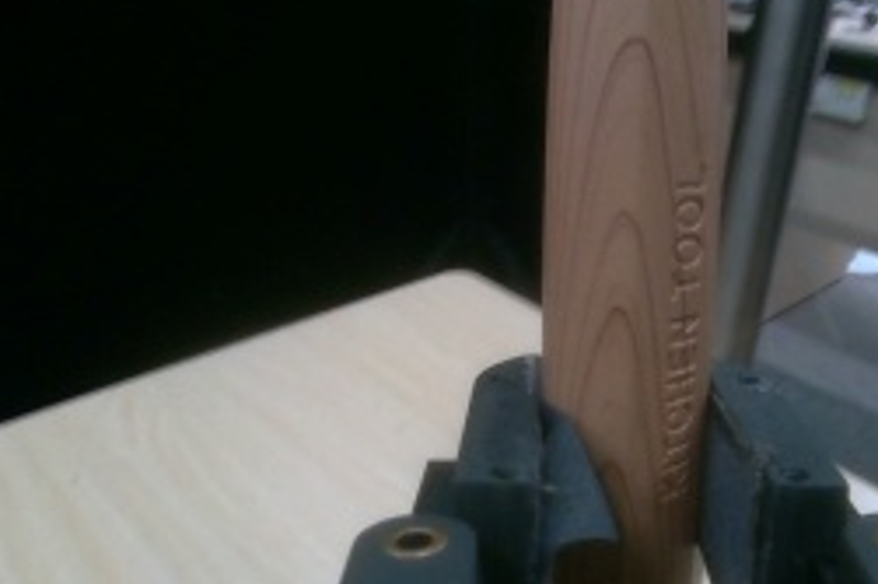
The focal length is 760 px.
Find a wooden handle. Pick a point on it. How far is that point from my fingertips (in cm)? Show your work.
Where the fingertips would meet: pixel (604, 411), depth ~ 11.2 cm
Wooden handle: pixel (634, 113), depth ~ 7.9 cm
Forward = object depth - fingertip depth = 7.9 - 11.2 = -3.3 cm
Right of the fingertips ~ 0.1 cm
Down from the fingertips ~ -3.3 cm
Straight-line distance = sqrt(forward**2 + right**2 + down**2) = sqrt((-3.3)**2 + 0.1**2 + (-3.3)**2) = 4.7 cm
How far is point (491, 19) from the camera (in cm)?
141.2
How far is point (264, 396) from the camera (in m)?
0.569
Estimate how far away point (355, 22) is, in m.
1.203
